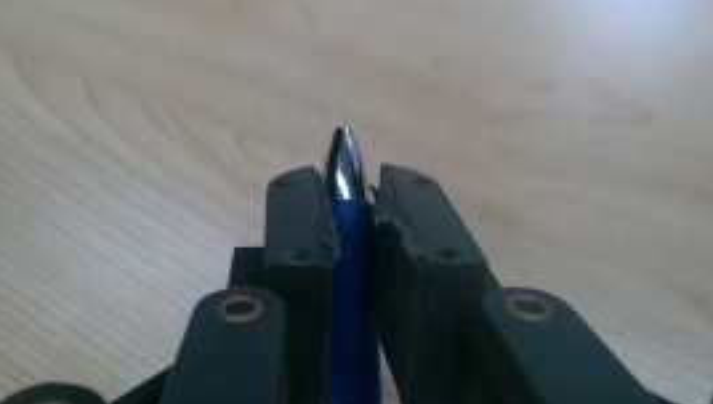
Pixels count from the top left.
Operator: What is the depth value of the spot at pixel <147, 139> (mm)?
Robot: Roughly 159 mm from the viewpoint.
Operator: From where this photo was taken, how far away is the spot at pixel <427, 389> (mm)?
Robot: Estimated at 80 mm.
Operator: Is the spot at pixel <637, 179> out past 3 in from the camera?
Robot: Yes.
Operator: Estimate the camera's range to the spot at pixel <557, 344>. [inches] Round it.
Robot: It's about 3 in away.
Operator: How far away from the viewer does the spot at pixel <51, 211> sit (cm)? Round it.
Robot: Estimated at 15 cm.
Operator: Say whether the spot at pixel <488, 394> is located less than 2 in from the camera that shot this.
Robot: No.
